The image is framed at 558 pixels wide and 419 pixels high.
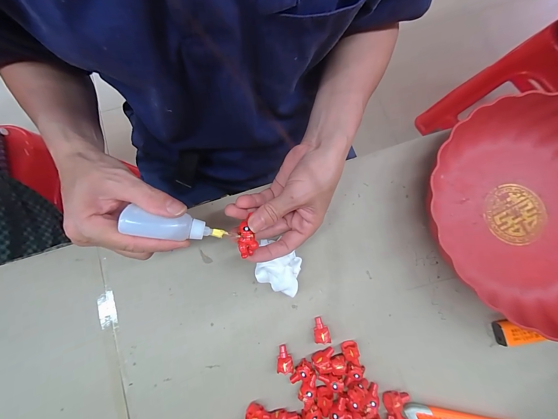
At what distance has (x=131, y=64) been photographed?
192mm

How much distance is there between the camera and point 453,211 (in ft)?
0.971

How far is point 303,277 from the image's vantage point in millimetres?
279

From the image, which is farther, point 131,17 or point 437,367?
point 437,367

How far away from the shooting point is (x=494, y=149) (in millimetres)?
299

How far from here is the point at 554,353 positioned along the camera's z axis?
10.45 inches

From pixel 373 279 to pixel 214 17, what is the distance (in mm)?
280

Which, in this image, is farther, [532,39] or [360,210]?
[532,39]

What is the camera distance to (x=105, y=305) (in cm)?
26.7

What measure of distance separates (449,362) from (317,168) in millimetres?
253

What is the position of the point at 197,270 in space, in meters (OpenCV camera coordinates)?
(-0.091, 0.068, 0.276)

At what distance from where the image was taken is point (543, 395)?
0.258 m

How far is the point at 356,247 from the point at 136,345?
0.262m

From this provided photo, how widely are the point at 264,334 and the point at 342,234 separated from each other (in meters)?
0.141

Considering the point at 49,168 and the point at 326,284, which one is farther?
the point at 49,168

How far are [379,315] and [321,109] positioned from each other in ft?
0.763

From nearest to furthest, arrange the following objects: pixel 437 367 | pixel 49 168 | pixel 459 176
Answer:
pixel 437 367
pixel 459 176
pixel 49 168

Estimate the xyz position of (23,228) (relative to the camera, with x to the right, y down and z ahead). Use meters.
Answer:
(-0.516, 0.038, 0.497)

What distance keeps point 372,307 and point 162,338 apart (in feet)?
0.759

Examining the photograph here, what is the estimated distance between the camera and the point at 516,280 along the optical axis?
0.279 m

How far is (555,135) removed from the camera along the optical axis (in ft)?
0.950

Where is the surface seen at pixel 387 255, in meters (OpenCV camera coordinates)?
(0.125, 0.053, 0.285)

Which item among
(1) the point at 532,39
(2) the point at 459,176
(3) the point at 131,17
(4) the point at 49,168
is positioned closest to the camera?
(3) the point at 131,17
